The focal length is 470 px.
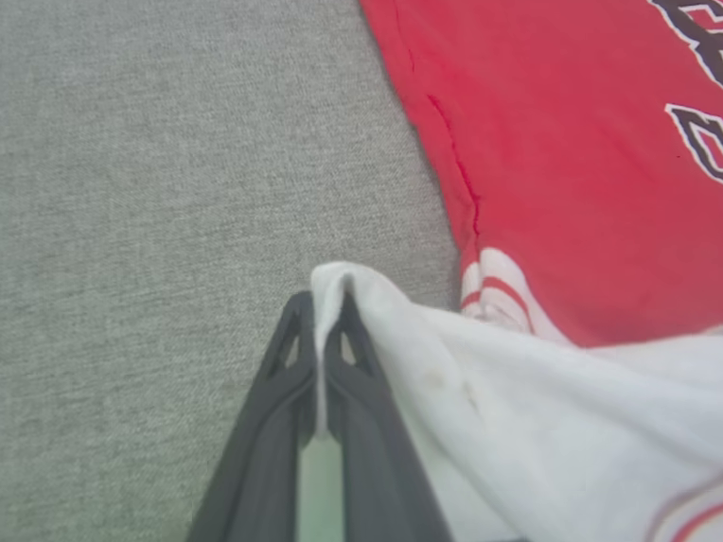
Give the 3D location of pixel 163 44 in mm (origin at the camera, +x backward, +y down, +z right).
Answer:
(-176, -89, -78)

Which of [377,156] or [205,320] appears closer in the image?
[205,320]

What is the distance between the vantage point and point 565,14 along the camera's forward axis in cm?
20.7

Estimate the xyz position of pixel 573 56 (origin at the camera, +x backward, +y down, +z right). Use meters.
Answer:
(-0.192, -0.089, 0.087)

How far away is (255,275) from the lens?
13.1 centimetres

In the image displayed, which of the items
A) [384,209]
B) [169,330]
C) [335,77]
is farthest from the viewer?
[335,77]

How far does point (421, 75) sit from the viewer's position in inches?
6.92

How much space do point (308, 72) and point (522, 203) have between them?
9.3 centimetres

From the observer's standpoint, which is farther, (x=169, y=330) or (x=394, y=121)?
(x=394, y=121)

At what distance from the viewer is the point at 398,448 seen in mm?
66

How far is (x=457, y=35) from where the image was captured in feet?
0.629

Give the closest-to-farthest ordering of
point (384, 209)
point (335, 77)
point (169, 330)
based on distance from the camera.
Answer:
1. point (169, 330)
2. point (384, 209)
3. point (335, 77)

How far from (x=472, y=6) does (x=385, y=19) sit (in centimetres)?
4.2

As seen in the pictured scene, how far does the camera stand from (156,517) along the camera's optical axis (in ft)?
0.338

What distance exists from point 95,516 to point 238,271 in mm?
69

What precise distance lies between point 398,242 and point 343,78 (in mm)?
74

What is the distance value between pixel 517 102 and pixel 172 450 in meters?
0.162

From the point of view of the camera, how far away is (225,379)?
11.8 centimetres

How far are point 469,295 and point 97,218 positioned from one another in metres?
0.112

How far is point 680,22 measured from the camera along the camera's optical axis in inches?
8.41

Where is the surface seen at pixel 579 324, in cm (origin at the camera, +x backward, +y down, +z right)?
(-13.4, 1.5, 6.2)

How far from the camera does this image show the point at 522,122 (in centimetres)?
16.9
